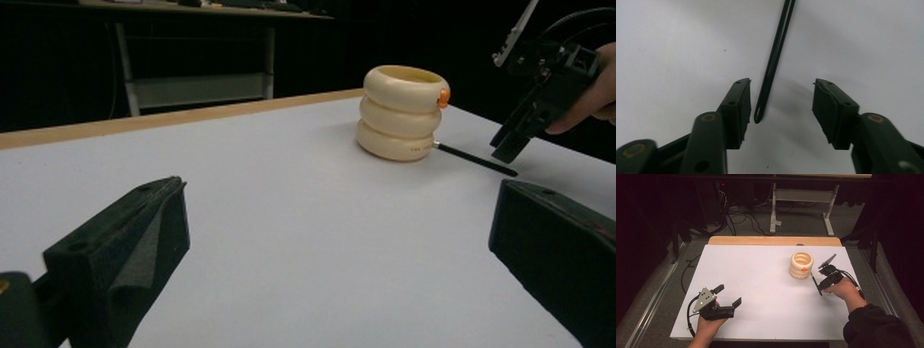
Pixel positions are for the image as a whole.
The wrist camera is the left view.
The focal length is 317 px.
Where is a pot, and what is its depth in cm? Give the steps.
Position in the image: (401, 112)
Opposite edges: (360, 105), (438, 121)
Size in pixels = √((438 − 360)² + (121 − 105)²) = 80 px
Real size ≈ 9.4 cm
Distance = focal length × real size / size in pixels = 317 × 9.4 / 80 = 37.2 cm
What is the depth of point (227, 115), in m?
0.492
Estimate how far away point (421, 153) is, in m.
0.389
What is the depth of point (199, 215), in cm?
27.6
